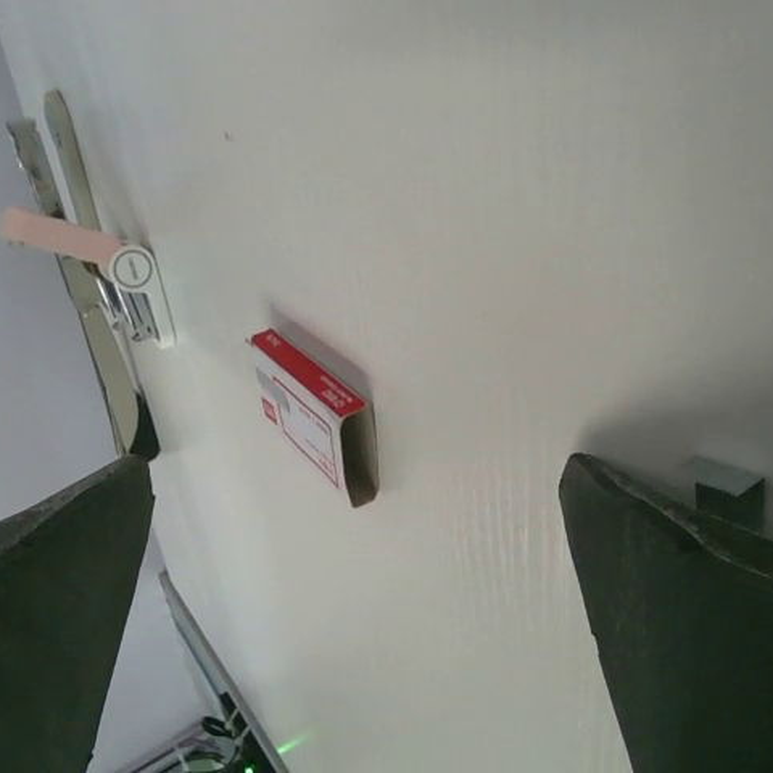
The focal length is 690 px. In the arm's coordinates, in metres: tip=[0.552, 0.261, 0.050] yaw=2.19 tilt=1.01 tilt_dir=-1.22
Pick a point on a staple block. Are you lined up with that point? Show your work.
Staple block: pixel (723, 480)
Spot straight below the gripper: (497, 400)
Error right in the picture ~ 0.055 m
Error up in the picture ~ 0.021 m (as if seen from straight overhead; perspective puts the point's pixel below the landing spot)
Picture right, in the arm's axes = (cos(yaw), sin(yaw)) = (cos(2.19), sin(2.19)) = (-0.580, 0.814)
Picture up, in the arm's axes = (-sin(yaw), cos(yaw)) = (-0.814, -0.580)
Move = error right * picture right + error up * picture up = 0.055 * (-0.580, 0.814) + 0.021 * (-0.814, -0.580) = (-0.049, 0.033) m
Goal = tip + move = (0.552, 0.261) + (-0.049, 0.033) = (0.503, 0.294) m
Length of the move = sqrt((-0.049)**2 + 0.033**2) = 0.059 m
Lined up (within 0.02 m)? 0.059 >= 0.02, so no
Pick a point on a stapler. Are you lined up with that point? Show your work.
Stapler: pixel (134, 269)
Spot straight below the gripper: (497, 400)
Error right in the picture ~ -0.265 m
Error up in the picture ~ -0.080 m (as if seen from straight overhead; perspective puts the point's pixel above the landing spot)
Picture right, in the arm's axes = (cos(yaw), sin(yaw)) = (cos(2.19), sin(2.19)) = (-0.580, 0.814)
Picture up, in the arm's axes = (-sin(yaw), cos(yaw)) = (-0.814, -0.580)
Move = error right * picture right + error up * picture up = -0.265 * (-0.580, 0.814) + (-0.080) * (-0.814, -0.580) = (0.219, -0.169) m
Goal = tip + move = (0.552, 0.261) + (0.219, -0.169) = (0.771, 0.092) m
Length of the move = sqrt(0.219**2 + (-0.169)**2) = 0.277 m
Lined up (within 0.02 m)? 0.277 >= 0.02, so no
